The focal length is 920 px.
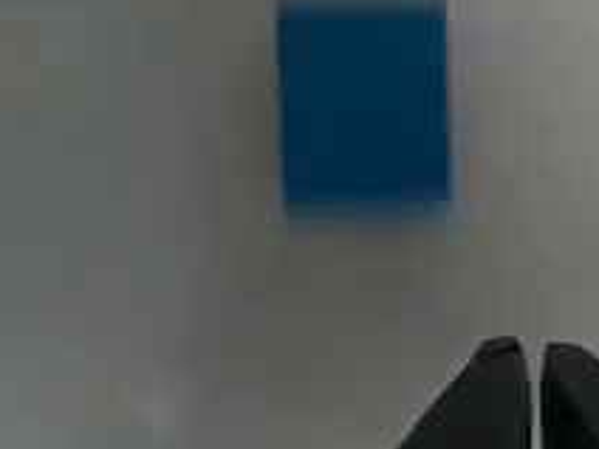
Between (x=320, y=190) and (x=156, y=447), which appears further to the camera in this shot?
(x=156, y=447)

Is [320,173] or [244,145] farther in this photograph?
[244,145]

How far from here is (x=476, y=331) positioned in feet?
0.590

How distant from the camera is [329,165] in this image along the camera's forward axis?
0.158m

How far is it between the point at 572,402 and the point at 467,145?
101 mm

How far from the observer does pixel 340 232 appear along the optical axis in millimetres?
183

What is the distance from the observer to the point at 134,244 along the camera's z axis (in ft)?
0.622

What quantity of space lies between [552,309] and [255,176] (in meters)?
0.065

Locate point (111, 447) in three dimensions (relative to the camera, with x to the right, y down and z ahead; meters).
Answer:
(-0.036, 0.045, 0.192)

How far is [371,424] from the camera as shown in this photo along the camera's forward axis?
184mm

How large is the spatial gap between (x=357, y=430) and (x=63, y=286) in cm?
6.5

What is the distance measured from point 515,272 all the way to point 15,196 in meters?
0.100

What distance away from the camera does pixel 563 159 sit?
0.577ft

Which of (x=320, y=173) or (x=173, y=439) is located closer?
(x=320, y=173)

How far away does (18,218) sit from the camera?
193 mm

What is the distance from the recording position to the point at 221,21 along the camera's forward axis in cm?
18.5

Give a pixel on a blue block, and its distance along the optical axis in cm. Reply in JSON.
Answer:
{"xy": [365, 105], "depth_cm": 15.5}

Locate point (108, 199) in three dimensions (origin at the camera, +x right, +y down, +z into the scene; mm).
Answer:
(-37, -5, 190)
